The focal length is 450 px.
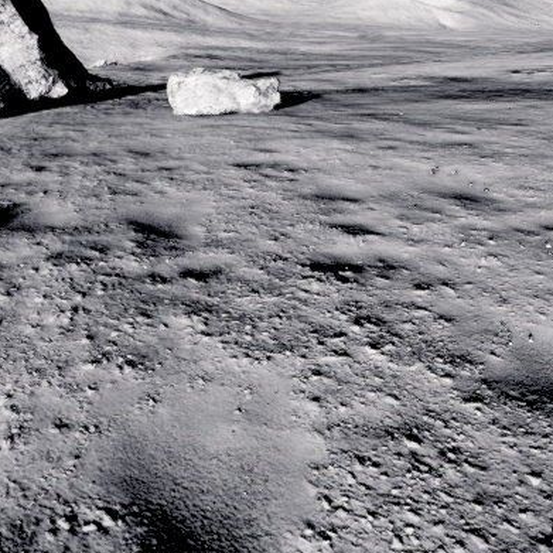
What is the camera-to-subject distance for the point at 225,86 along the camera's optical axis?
1330 centimetres

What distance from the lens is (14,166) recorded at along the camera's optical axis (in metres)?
8.16

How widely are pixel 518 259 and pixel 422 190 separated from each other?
7.52ft

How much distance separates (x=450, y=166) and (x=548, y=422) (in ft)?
19.0

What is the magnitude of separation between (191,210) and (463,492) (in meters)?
4.79

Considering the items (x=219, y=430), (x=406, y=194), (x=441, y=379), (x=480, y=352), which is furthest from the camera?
(x=406, y=194)

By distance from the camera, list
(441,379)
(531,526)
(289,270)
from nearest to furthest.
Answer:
1. (531,526)
2. (441,379)
3. (289,270)

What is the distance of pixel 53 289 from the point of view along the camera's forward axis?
4.16 meters

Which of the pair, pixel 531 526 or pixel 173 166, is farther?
pixel 173 166

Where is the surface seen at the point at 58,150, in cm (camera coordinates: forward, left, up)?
(938, 457, 260)

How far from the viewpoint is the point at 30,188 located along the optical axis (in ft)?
22.8

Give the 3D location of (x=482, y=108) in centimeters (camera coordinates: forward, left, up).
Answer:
(1276, -539, 438)

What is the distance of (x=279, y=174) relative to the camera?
7.58 meters

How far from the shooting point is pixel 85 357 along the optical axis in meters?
3.26

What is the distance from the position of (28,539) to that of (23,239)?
159 inches

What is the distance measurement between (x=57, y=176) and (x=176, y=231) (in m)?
3.47

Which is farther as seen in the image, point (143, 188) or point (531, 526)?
point (143, 188)

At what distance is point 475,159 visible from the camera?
8159 millimetres

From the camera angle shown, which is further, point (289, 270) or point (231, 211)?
point (231, 211)

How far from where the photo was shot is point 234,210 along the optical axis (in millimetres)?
6120

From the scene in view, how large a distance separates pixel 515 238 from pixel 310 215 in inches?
91.6

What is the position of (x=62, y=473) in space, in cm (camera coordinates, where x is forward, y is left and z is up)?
(235, 119, -109)

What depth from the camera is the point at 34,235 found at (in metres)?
5.31
